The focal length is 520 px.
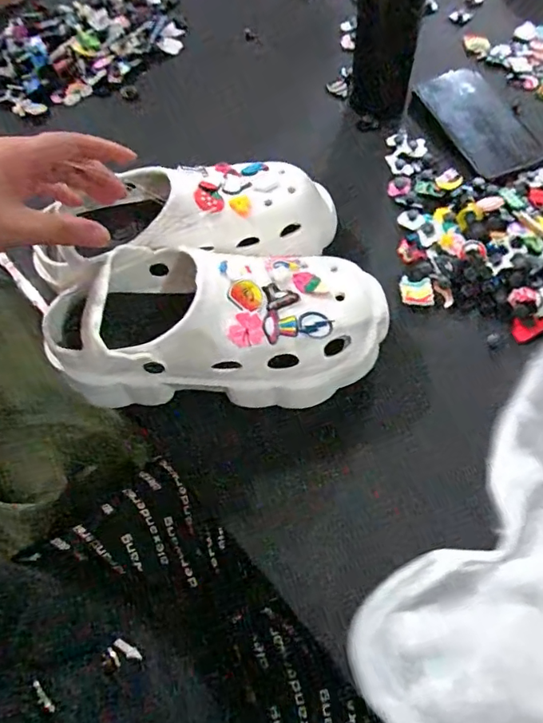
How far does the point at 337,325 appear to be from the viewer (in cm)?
38.9

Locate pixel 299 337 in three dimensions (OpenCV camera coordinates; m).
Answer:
(0.021, -0.018, 0.387)

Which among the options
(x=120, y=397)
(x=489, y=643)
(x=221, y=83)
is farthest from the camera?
(x=221, y=83)

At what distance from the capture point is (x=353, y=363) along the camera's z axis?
0.407 meters

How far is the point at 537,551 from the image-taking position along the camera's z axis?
0.264 m

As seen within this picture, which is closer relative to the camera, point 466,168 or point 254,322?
point 254,322

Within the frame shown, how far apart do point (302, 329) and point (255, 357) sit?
40 mm

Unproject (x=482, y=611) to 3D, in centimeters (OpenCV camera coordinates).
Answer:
(9.7, 11.5, 23.8)

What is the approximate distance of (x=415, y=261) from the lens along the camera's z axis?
0.494 m

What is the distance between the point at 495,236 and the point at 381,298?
15.1 centimetres

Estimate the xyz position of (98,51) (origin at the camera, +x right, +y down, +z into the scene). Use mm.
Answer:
(-221, -396, 661)

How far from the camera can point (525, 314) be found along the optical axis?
0.452 m

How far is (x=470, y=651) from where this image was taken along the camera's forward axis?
22.0 cm

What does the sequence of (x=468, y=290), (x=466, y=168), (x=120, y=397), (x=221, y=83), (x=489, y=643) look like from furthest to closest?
(x=221, y=83) > (x=466, y=168) > (x=468, y=290) > (x=120, y=397) > (x=489, y=643)

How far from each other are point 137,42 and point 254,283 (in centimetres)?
49.2

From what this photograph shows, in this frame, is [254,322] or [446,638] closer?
[446,638]

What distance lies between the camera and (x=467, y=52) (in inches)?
24.11

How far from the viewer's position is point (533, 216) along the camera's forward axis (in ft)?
1.620

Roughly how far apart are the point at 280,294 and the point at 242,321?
0.038 metres

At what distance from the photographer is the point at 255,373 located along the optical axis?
395 mm

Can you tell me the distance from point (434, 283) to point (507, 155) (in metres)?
0.175

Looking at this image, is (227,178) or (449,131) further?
(449,131)

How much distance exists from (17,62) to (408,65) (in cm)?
50.1
